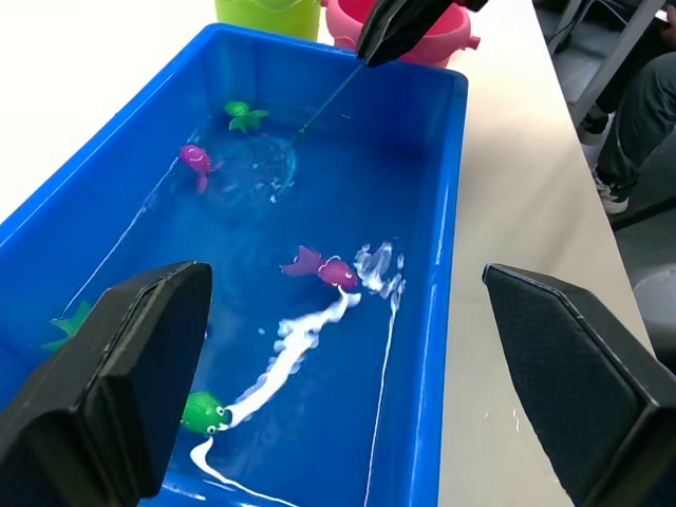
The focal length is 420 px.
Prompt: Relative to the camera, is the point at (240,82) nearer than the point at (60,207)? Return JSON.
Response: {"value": false}

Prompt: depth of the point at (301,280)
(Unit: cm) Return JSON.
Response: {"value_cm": 23}

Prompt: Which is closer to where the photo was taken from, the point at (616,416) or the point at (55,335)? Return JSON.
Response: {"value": "point at (616,416)"}

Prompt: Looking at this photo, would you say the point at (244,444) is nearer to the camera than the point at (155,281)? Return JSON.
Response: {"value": false}

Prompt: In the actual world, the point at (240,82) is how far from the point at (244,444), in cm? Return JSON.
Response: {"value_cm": 23}

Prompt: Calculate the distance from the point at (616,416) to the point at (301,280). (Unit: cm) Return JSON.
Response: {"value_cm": 18}

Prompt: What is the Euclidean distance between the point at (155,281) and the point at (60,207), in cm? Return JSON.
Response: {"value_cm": 15}

